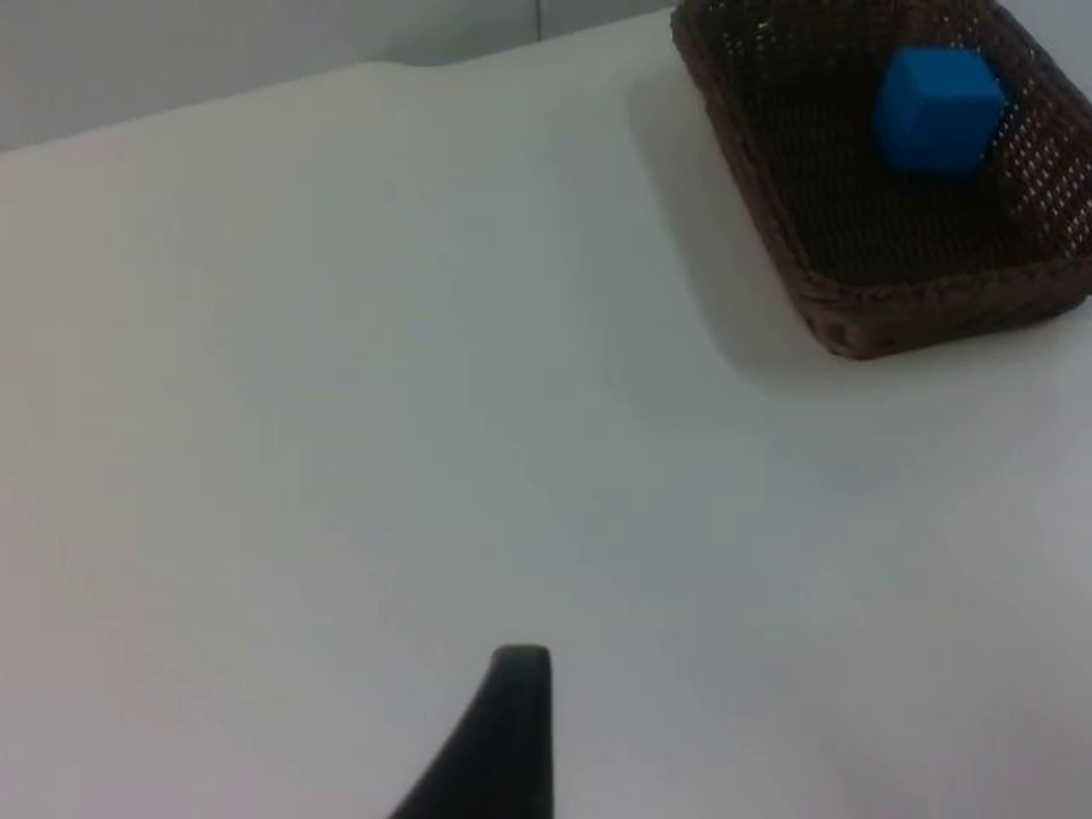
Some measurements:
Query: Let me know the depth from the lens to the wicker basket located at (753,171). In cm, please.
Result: 53.2 cm.
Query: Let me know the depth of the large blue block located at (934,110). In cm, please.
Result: 57.5 cm.
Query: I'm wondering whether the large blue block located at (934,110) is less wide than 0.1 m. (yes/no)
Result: Yes.
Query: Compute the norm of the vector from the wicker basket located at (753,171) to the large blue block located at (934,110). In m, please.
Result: 0.123 m.
